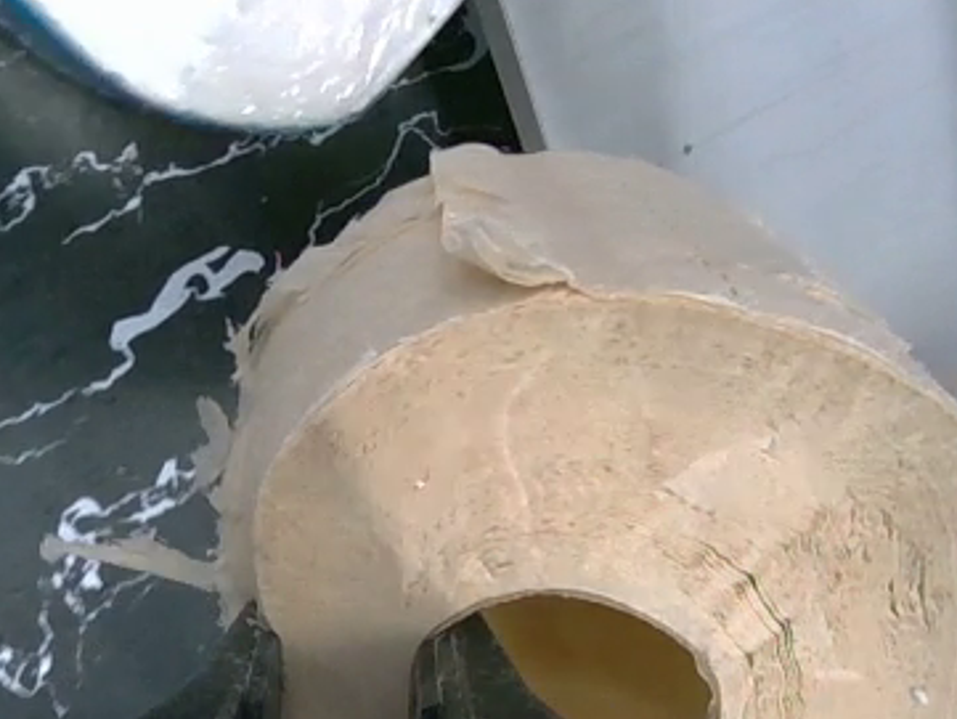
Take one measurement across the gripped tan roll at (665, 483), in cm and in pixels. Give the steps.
Actual size ~ 8.1 cm
Endpoints: (278, 635), (932, 379)
Apparent size = sqrt((932 - 278)**2 + (635 - 379)**2) = 702 px
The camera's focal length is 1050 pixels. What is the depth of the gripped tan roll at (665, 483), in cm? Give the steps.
Distance from the camera = focal length * actual size / apparent size = 1050 * 8.1 / 702 = 12.1 cm
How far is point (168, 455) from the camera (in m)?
0.33
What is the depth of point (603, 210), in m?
0.13
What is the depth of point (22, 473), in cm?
31.7
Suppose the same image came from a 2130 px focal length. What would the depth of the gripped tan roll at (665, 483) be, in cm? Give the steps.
Distance from the camera = focal length * actual size / apparent size = 2130 * 8.1 / 702 = 24.6 cm
